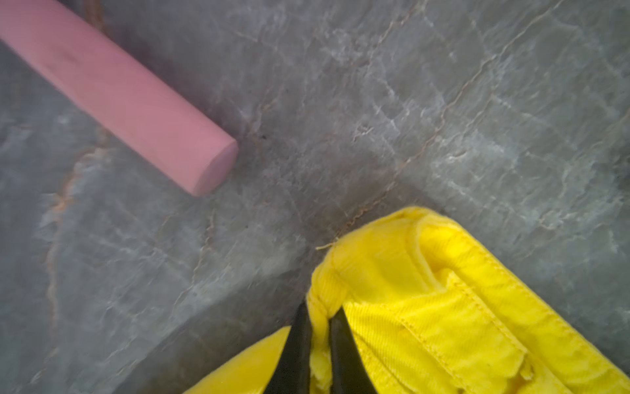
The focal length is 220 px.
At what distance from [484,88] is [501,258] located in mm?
73

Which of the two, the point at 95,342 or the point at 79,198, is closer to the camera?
the point at 79,198

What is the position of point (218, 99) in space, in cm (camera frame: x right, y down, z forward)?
(-4.2, -3.5, 9.2)

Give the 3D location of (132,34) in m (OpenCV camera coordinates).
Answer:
(-0.074, -0.057, 0.087)

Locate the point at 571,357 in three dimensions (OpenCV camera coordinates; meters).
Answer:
(0.110, 0.068, 0.096)

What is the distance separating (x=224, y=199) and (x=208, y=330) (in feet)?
0.24

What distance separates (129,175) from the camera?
103 mm

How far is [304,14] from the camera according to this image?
0.08 metres

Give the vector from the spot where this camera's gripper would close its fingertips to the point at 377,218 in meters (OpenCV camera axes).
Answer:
(0.029, -0.038, 0.008)

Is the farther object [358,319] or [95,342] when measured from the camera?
[95,342]

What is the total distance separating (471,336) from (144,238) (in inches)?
6.23

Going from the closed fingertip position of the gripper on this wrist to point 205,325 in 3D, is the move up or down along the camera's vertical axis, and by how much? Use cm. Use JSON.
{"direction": "down", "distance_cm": 2.0}

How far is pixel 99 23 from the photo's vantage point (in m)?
0.09

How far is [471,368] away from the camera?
0.10m

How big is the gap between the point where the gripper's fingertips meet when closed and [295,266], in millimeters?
24

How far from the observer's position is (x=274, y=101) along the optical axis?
0.09 metres

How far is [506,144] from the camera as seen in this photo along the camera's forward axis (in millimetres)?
92

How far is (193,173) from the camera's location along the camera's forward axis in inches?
3.01

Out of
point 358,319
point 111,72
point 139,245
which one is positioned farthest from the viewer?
point 139,245

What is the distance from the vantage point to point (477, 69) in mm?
86

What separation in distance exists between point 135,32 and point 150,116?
0.140 ft

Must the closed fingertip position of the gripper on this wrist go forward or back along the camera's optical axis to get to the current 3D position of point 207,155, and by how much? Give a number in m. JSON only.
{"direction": "back", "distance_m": 0.019}

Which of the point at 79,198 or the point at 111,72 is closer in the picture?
the point at 111,72

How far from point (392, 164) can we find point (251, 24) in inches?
3.03

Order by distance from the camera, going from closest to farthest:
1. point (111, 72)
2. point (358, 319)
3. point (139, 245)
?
point (111, 72), point (358, 319), point (139, 245)

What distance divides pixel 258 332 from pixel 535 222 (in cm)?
14.5

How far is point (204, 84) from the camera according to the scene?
0.299 ft
